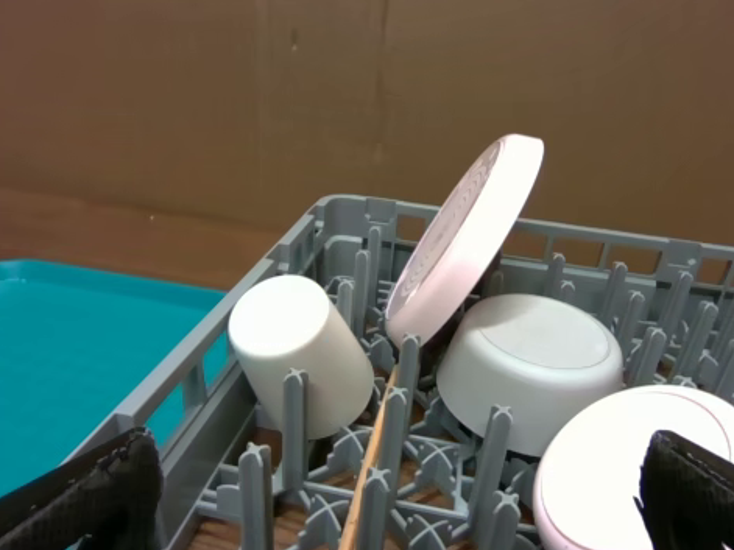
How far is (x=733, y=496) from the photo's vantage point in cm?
6.7

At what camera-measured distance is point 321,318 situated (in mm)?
273

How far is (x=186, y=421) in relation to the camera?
0.259 m

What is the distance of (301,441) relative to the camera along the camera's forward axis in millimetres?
269

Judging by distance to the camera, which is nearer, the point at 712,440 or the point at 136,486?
the point at 136,486

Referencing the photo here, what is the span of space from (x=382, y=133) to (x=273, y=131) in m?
0.135

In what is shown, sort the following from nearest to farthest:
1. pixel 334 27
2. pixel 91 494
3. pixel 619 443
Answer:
pixel 91 494 → pixel 619 443 → pixel 334 27

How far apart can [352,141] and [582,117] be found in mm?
256

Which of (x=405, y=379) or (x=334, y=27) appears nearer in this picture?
(x=405, y=379)

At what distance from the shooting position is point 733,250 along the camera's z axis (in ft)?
1.419

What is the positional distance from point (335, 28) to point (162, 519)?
49.2cm

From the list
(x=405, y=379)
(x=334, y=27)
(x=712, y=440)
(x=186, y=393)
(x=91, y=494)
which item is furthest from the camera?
(x=334, y=27)

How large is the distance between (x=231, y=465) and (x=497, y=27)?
1.536 feet

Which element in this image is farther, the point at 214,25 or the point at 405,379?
the point at 214,25

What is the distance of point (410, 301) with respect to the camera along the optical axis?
0.315 m

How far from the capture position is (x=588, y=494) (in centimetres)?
20.9

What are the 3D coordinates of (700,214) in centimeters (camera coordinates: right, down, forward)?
(36.6, -6.7, 52.9)

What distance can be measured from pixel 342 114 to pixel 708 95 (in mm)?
384

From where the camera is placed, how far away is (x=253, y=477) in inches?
8.17

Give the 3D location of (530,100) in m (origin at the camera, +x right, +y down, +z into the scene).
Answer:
(0.175, -0.186, 0.526)

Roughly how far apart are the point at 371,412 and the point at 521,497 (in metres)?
0.108

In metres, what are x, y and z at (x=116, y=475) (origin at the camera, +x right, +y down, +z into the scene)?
(-0.040, 0.032, 0.084)

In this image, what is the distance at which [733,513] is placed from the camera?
6.7 cm
